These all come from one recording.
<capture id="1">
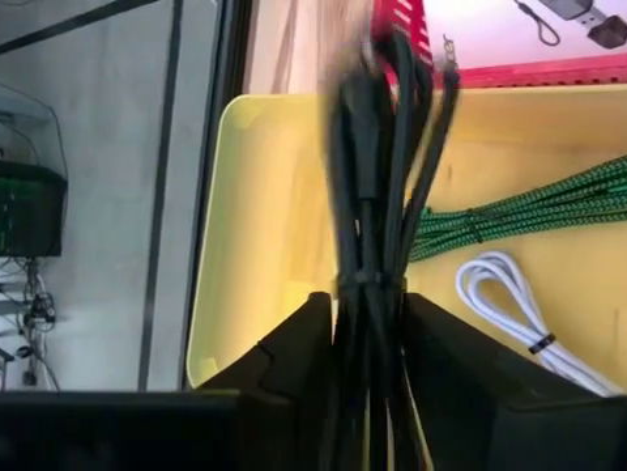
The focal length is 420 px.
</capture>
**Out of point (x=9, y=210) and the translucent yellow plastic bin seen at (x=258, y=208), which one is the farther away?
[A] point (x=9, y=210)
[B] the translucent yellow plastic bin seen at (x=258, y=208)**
A

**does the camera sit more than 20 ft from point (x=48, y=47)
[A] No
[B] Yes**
A

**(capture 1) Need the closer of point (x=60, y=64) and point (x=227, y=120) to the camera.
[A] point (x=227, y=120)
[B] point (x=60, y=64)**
A

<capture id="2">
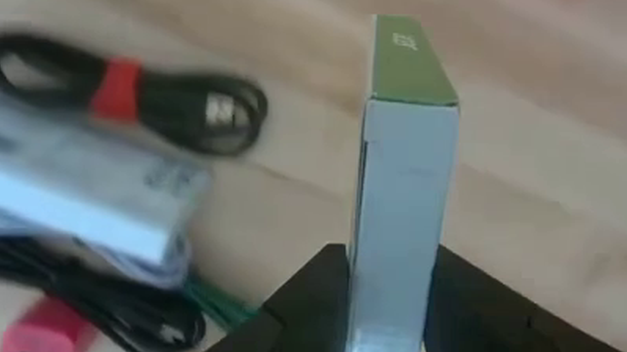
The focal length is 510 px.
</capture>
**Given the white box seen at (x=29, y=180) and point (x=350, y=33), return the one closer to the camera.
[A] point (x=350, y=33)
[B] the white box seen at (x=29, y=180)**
B

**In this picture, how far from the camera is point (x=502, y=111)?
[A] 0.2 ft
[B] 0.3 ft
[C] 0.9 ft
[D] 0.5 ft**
C

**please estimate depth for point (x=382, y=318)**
0.3 ft

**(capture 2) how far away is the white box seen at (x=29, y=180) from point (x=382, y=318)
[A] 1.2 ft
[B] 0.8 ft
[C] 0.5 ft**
C

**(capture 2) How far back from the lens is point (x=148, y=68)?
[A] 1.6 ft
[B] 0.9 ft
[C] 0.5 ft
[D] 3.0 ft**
B

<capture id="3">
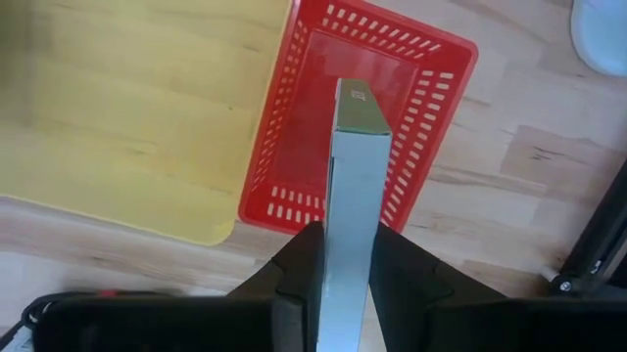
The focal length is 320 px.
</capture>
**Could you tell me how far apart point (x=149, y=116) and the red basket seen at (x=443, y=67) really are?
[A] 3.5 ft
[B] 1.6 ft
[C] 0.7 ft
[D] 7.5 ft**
C

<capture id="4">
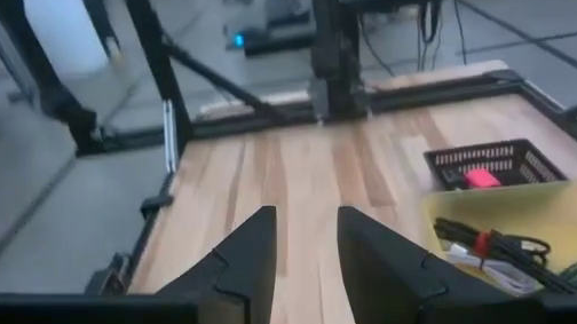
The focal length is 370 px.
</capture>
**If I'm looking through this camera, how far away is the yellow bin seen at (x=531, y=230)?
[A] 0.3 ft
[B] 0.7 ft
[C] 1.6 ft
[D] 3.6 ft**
C

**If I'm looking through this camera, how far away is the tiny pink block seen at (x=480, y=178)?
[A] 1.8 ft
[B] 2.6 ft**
A

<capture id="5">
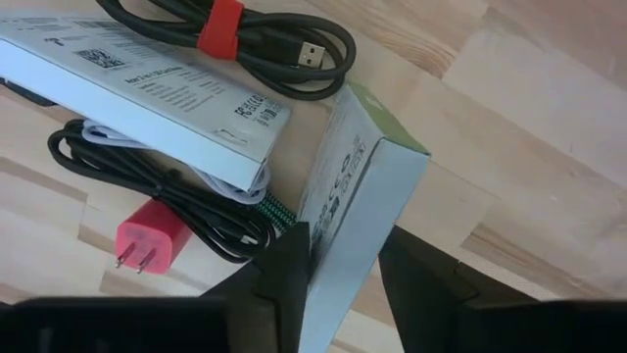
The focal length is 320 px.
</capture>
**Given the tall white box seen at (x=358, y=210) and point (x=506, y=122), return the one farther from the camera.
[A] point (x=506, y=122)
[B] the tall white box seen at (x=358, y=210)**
A

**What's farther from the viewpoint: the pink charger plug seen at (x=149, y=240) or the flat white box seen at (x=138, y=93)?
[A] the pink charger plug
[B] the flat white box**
A

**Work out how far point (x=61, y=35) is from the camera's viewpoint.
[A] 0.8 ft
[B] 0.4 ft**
B

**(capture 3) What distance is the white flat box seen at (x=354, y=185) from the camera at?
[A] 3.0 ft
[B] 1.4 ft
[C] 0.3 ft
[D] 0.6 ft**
C

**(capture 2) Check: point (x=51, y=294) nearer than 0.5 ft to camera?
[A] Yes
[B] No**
B

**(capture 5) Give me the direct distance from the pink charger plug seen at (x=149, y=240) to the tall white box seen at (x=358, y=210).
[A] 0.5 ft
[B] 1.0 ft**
A

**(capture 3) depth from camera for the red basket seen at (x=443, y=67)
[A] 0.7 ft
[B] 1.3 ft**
A

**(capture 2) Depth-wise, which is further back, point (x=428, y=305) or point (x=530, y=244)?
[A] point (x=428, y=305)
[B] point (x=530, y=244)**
B

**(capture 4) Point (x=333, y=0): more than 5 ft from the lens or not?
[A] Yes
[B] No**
B

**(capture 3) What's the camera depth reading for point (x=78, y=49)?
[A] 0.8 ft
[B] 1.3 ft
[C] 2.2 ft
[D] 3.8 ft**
A

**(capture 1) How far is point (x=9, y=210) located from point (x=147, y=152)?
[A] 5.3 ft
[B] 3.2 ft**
B

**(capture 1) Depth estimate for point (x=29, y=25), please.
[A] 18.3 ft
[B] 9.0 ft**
B

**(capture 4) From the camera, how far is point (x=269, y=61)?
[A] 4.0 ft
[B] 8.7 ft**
A

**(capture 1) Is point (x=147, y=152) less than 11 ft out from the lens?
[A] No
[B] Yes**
B

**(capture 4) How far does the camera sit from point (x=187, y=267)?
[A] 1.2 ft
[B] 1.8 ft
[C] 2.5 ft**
B

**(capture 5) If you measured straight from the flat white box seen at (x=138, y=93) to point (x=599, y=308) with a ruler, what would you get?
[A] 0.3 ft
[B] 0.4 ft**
B

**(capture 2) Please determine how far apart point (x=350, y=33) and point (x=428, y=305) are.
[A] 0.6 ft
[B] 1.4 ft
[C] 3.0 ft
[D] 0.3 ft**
A

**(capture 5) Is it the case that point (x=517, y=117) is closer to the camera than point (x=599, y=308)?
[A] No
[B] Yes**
A

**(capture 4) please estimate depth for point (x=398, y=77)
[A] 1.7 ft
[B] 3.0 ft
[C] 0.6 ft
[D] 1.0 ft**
B

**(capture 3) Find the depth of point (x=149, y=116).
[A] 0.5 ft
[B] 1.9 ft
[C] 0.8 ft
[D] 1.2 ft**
C

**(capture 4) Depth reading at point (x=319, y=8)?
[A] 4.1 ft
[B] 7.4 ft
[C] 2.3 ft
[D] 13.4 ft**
C

